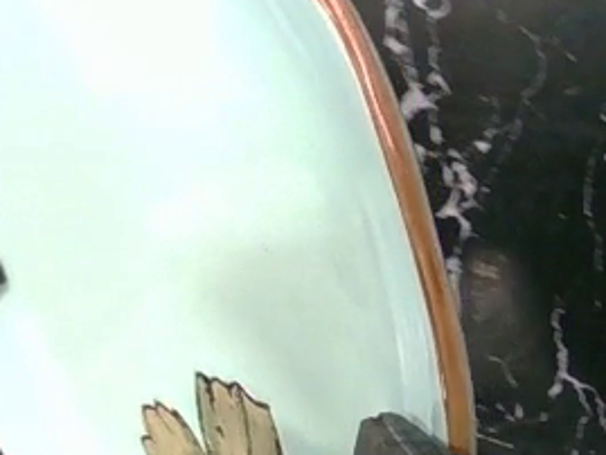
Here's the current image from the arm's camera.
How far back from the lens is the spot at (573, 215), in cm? Looks like 30.5 centimetres.
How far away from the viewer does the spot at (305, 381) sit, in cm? About 17.6 centimetres from the camera.
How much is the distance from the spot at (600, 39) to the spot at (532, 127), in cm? approx 3.2 centimetres
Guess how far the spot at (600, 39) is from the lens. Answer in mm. It's about 296 millimetres away.
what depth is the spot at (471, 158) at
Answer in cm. Roughly 32.6 centimetres from the viewpoint.
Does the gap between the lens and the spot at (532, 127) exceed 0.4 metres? nope
